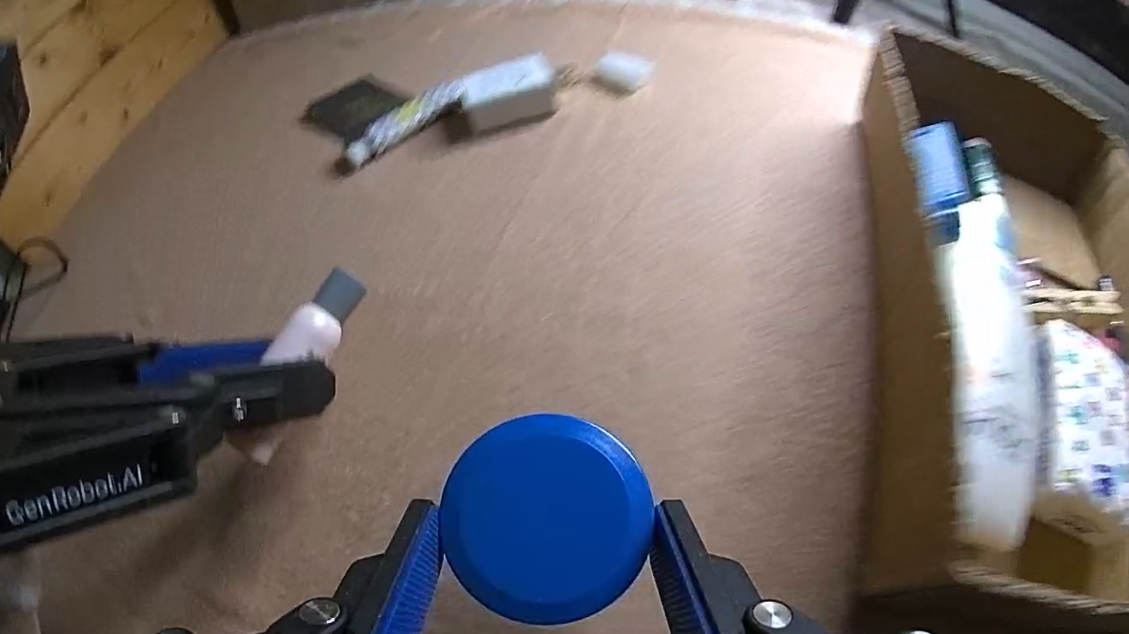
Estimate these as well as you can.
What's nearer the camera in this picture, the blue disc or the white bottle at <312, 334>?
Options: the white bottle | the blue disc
the blue disc
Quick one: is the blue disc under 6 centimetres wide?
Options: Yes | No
Yes
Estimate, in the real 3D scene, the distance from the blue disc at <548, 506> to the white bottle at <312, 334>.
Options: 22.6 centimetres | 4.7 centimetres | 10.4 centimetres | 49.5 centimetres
10.4 centimetres
